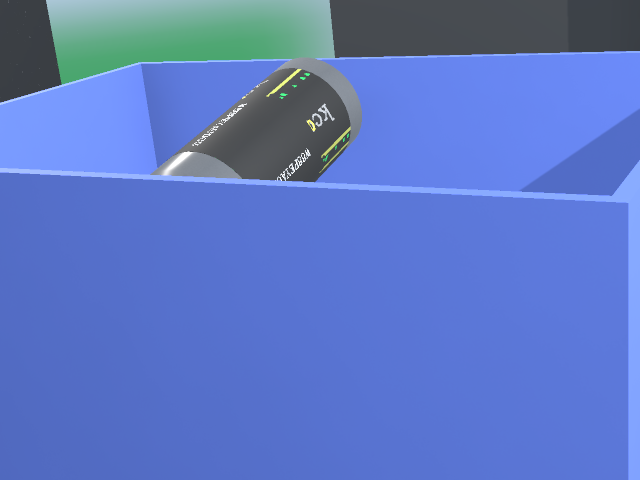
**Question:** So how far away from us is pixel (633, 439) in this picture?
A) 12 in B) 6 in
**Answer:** A) 12 in

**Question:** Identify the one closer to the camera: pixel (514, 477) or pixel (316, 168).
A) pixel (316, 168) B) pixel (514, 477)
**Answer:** B) pixel (514, 477)

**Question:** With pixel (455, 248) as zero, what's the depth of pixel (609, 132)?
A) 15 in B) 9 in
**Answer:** B) 9 in

